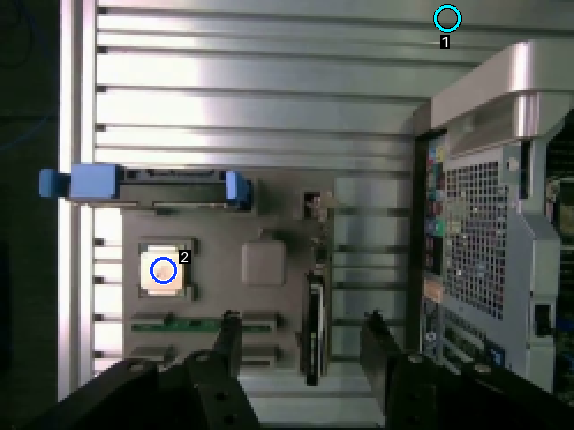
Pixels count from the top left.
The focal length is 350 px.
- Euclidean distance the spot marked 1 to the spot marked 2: 393mm.
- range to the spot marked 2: 348mm.
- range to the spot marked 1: 369mm.
